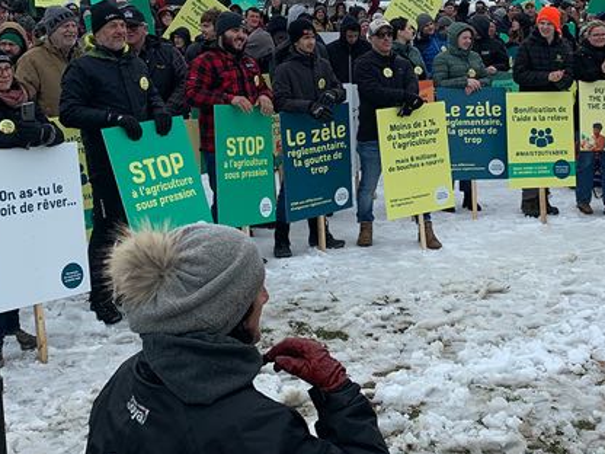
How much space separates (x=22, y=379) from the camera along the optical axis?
20.3 feet

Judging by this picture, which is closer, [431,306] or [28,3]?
[431,306]

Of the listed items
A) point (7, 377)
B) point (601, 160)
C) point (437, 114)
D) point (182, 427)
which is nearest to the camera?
point (182, 427)

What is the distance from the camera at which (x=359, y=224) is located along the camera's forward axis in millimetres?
9525

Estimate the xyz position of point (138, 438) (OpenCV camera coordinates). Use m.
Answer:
(-0.34, 0.45, 2.07)

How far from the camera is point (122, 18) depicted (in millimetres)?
7008

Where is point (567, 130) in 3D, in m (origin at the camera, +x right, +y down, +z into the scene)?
(2.78, -1.02, 9.95)

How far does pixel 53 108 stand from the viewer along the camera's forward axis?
8206 mm

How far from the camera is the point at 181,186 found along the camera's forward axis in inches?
284

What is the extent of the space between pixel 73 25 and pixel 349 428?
660 centimetres

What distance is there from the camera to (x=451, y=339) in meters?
6.58

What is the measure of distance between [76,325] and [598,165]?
6632 millimetres

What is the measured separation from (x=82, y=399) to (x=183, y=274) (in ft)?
13.1

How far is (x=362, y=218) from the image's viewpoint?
30.8ft

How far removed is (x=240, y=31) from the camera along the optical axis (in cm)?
854

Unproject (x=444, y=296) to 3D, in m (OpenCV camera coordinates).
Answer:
(1.13, 0.55, 7.59)

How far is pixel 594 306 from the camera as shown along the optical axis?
7.16m

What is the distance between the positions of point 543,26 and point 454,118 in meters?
1.29

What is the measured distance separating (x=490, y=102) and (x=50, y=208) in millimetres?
5355

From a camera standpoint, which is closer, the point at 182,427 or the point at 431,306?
the point at 182,427

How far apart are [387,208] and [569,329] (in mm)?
2811

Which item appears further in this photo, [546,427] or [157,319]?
[546,427]

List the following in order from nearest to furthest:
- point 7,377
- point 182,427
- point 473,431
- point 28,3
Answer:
1. point 182,427
2. point 473,431
3. point 7,377
4. point 28,3
